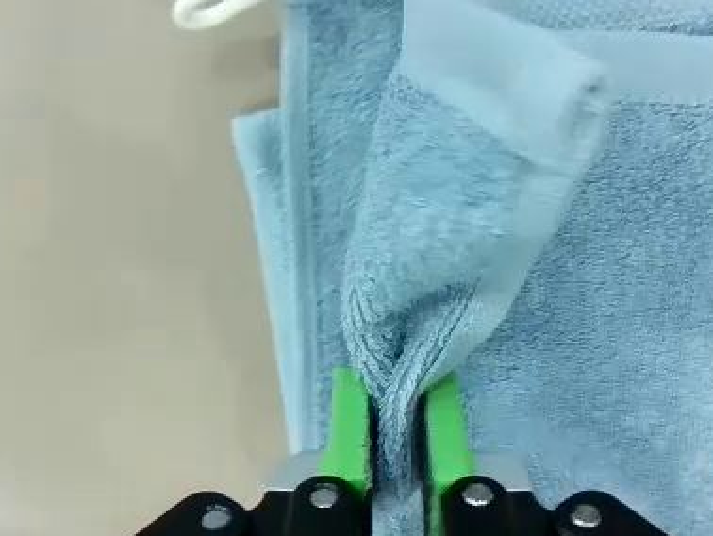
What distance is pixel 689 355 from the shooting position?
0.168m

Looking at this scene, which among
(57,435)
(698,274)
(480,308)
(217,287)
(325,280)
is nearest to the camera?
(480,308)

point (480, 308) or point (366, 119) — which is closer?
point (480, 308)

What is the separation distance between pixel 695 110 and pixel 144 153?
164mm

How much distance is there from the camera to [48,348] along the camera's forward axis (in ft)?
0.763

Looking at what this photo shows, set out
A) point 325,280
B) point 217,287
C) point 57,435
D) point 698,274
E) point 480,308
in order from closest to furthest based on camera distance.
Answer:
1. point 480,308
2. point 698,274
3. point 325,280
4. point 217,287
5. point 57,435

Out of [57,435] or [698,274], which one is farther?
[57,435]

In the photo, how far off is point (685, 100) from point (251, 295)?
0.141 metres

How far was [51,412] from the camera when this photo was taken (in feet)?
0.784

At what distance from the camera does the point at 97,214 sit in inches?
8.58

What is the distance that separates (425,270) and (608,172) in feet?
0.198

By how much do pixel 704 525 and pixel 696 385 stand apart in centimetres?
4.5

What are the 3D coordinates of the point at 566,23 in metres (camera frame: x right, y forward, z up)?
(0.054, 0.161, 0.062)

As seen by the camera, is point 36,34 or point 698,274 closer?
point 698,274

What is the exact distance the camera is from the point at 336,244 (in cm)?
18.8

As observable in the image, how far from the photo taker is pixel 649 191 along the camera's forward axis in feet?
0.522

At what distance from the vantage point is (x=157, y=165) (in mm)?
211

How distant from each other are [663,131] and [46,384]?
8.77 inches

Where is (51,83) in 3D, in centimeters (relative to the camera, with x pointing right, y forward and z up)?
(-10.4, 21.1, 6.1)

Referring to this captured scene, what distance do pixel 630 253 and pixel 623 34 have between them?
2.20 inches

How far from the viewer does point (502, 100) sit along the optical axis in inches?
5.21

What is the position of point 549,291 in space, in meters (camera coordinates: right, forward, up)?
(0.049, 0.169, -0.006)

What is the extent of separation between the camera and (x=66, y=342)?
23.1 cm
